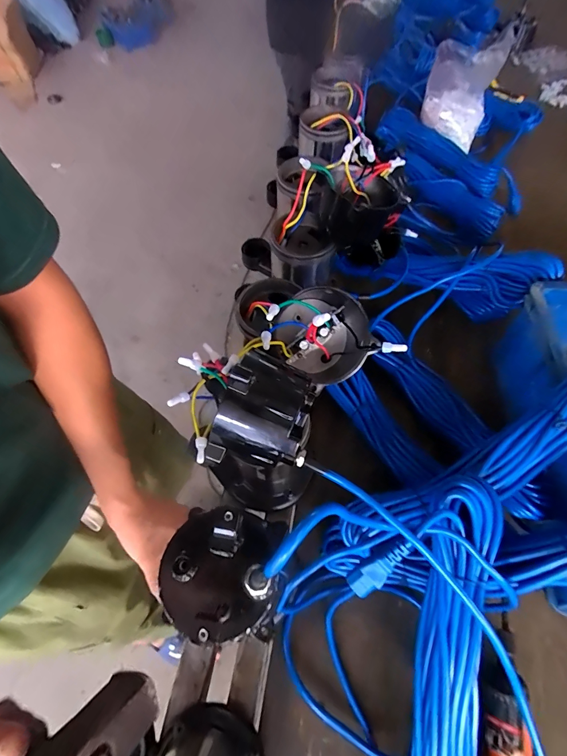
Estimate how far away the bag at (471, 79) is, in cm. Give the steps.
Edges: (512, 23), (461, 150)
Real size ≈ 28.3 cm
Apparent size = √((512 - 461)² + (150 - 23)²) = 137 px
Focal length ≈ 360 px
Distance from the camera = focal length × real size / apparent size = 360 × 28.3 / 137 = 74.4 cm
